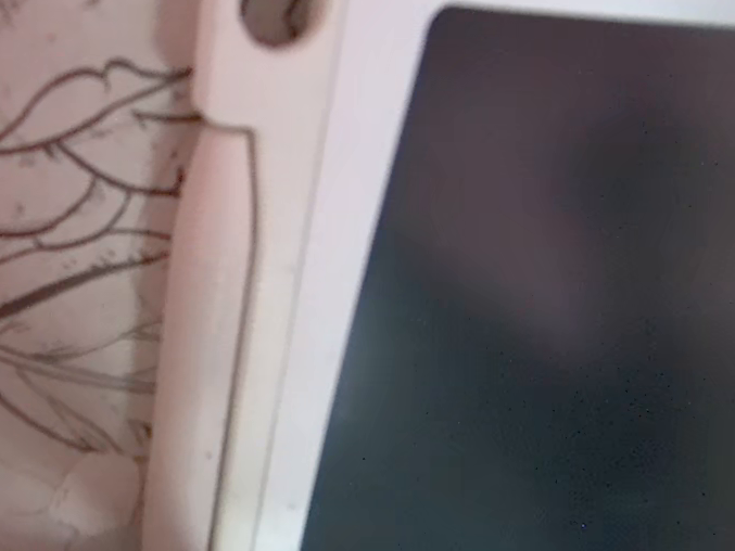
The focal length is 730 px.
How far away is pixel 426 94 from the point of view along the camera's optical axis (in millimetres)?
76

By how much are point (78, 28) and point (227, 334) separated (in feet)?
0.109

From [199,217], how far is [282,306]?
0.045 feet

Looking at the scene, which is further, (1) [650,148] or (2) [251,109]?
(1) [650,148]

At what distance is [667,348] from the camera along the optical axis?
0.109 m

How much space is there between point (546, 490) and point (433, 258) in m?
0.042

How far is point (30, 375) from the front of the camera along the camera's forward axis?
2.81 inches

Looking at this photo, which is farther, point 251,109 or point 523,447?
point 523,447

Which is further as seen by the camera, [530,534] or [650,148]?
[530,534]

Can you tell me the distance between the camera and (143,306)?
7.4 cm

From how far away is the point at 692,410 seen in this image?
0.386 ft

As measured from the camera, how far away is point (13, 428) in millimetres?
73

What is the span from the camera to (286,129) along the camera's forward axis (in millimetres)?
70

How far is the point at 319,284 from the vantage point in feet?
0.262

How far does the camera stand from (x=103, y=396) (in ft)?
0.251

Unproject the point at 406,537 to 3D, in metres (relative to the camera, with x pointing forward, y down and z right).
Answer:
(0.104, 0.032, 0.004)

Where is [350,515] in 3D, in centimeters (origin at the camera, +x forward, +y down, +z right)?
(9.7, 2.8, -0.3)

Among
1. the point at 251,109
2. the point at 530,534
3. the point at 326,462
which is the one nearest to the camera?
the point at 251,109

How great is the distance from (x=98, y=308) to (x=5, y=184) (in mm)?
16

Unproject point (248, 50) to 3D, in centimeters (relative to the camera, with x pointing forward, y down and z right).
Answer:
(6.5, -1.9, -1.1)

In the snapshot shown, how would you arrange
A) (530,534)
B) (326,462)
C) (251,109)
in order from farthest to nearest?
(530,534) → (326,462) → (251,109)

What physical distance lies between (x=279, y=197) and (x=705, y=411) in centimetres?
7.2
